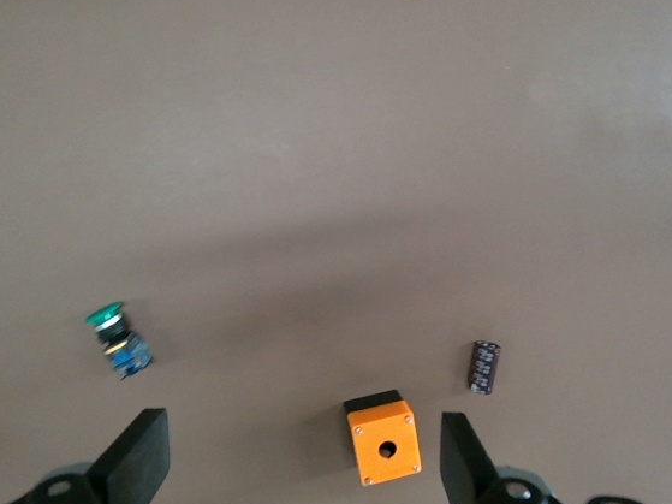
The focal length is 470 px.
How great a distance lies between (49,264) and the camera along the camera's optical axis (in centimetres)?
50.7

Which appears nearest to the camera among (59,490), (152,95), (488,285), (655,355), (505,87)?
(59,490)

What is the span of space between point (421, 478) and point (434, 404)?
0.106 meters

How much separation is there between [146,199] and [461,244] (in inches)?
14.63

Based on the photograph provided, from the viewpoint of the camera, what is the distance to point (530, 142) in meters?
0.566

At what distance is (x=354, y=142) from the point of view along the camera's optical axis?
1.755 ft

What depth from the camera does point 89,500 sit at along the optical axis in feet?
0.344

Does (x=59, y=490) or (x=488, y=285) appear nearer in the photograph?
(x=59, y=490)

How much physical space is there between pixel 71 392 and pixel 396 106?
0.498m

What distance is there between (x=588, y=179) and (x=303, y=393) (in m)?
0.449

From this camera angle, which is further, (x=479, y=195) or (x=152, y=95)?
(x=479, y=195)

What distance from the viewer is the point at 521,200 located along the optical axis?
57.6cm

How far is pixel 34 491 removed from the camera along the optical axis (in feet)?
0.339

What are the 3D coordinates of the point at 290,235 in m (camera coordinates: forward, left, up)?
(0.541, 0.053, 0.019)

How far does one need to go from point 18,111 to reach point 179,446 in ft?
1.361

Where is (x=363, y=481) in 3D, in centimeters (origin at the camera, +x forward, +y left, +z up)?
(53.5, -3.2, -26.7)

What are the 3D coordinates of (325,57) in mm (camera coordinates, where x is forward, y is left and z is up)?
(516, 12, 216)

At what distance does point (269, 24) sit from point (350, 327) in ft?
1.169

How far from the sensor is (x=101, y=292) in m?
0.521

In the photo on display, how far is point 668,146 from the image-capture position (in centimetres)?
59.4

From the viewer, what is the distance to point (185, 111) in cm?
50.4

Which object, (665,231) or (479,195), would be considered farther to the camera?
(665,231)

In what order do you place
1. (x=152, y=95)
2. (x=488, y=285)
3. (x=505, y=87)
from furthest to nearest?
(x=488, y=285), (x=505, y=87), (x=152, y=95)
